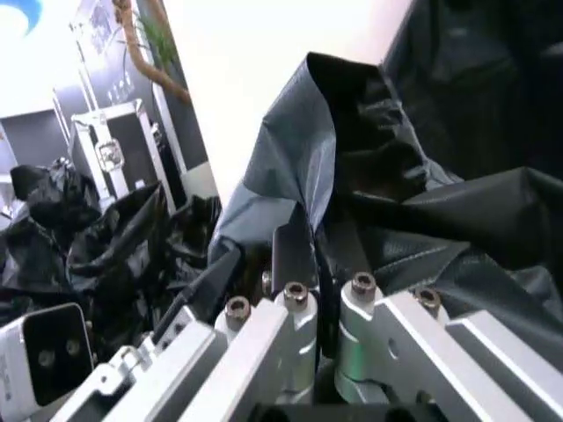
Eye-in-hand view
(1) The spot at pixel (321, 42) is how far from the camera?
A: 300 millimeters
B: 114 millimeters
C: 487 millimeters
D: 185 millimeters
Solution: C
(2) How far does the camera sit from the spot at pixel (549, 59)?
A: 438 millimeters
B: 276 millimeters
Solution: B
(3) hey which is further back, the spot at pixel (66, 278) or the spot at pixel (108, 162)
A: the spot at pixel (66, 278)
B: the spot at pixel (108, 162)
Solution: B
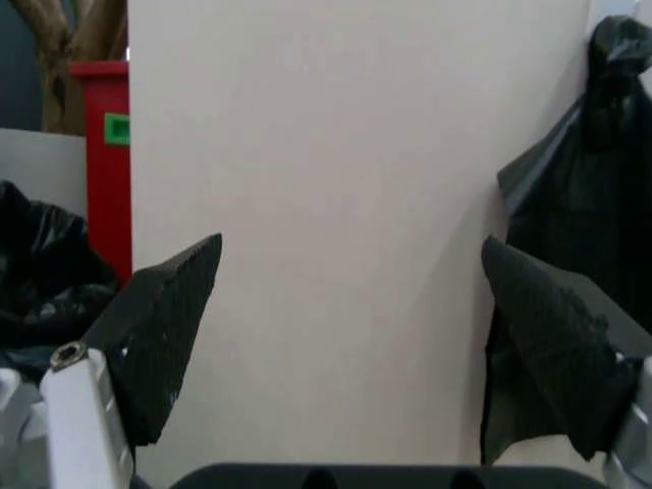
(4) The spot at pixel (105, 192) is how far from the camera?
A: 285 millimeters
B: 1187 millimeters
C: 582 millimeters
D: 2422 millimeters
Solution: C
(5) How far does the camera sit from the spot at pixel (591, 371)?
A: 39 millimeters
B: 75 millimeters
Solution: B
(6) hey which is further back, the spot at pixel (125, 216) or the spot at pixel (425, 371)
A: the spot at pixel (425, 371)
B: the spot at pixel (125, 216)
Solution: B
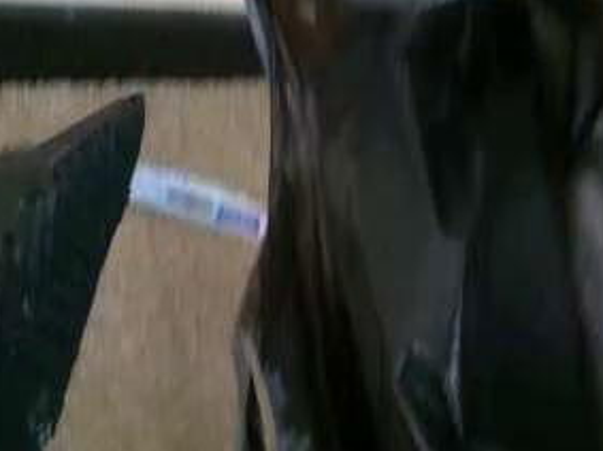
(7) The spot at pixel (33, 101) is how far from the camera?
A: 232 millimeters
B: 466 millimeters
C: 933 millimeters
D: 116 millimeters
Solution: B
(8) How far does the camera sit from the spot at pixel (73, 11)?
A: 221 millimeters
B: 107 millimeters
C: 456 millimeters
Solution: C
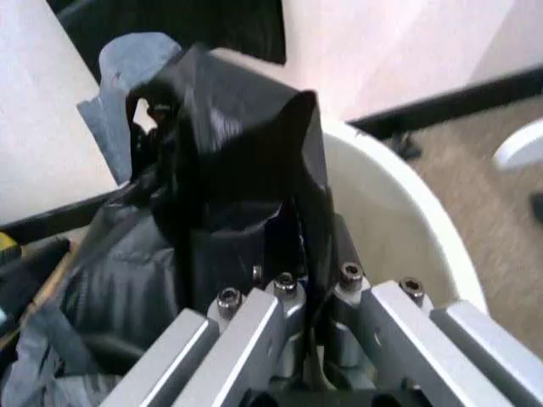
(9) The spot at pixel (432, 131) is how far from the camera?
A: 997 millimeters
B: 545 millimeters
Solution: B
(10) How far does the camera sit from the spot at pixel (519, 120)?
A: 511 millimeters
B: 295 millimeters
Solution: A
